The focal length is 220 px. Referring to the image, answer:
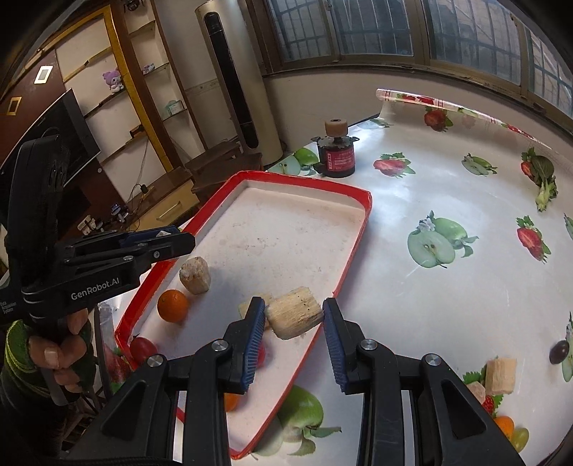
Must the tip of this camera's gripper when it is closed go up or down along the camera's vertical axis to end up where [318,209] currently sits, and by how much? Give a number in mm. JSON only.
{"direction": "up", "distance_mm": 84}

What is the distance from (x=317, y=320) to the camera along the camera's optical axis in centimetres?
11.4

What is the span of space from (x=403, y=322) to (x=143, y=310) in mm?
287

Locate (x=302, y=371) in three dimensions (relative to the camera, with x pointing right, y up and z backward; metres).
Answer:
(0.009, -0.104, -0.163)

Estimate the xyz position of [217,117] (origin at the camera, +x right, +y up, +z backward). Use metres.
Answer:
(-0.699, 1.216, -1.729)

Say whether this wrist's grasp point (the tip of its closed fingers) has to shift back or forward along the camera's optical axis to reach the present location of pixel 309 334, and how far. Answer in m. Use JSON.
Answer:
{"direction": "forward", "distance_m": 0.052}

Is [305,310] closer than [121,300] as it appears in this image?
Yes

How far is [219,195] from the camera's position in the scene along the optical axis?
30.1cm

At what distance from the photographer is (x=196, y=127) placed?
1.580 metres

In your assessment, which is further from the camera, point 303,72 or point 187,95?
point 187,95

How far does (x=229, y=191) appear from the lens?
1.029 feet

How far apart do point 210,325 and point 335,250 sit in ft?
0.501

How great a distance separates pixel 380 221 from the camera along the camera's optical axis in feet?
0.833

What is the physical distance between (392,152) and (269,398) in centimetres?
42.4

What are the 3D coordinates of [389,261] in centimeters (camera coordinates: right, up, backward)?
(10.2, -1.5, -21.5)

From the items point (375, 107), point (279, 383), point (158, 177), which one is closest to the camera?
point (279, 383)

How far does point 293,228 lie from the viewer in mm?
263

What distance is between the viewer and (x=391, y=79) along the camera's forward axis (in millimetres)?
918

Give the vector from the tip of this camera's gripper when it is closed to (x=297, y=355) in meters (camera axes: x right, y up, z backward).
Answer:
(0.004, -0.056, -0.042)

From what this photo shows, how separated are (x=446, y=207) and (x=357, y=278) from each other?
0.173 m

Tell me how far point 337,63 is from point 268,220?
5.169 feet

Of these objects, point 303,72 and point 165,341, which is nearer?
point 165,341

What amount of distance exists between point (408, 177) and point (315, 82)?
4.951 ft

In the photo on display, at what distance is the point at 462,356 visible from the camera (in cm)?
13.1

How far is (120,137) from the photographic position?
4.139 ft

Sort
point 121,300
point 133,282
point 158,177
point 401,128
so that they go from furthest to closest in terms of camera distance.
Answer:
point 158,177 → point 401,128 → point 121,300 → point 133,282

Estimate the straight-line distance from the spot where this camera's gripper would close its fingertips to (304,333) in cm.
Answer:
6.7
